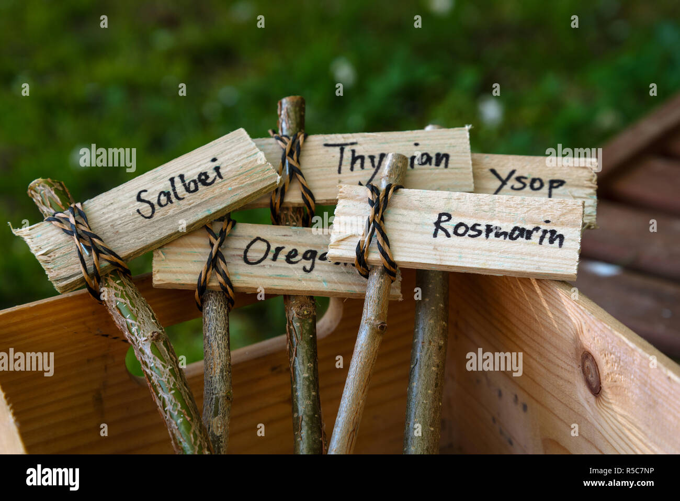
Operator: What's the range from the camera to the wooden plank @ (x=162, y=206)? A rough figure will do.
Robot: Its depth is about 56cm.
Operator: If I'm looking through this camera, how far away is pixel (x=612, y=402)? A rough figure will do.
Robot: Roughly 52cm from the viewpoint.
Operator: Distance of pixel (x=448, y=198) relative to the knotted twine @ (x=378, y=229)? A rough figure will do.
Robot: About 5cm apart.
Operator: I want to know how far the knotted twine @ (x=378, y=229) is from the camera. A rough figure will do.
Robot: About 54cm.
Operator: The wooden stake @ (x=299, y=324) — depth? A rough figure will do.
Robot: 57cm or so.
Operator: Find the depth of the knot in wood @ (x=590, y=373). A rough figure will do.
Robot: Somewhere near 53cm.
